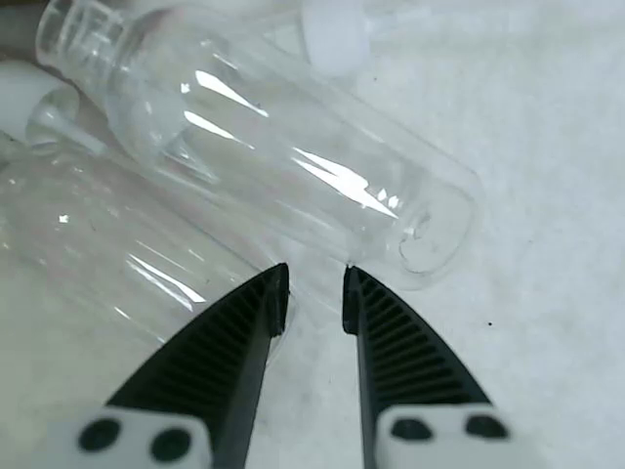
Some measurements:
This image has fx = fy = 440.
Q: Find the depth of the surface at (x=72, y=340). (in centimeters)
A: The depth is 17.6 centimeters.
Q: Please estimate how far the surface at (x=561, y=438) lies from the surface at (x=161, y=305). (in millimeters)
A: Estimated: 172 millimeters.
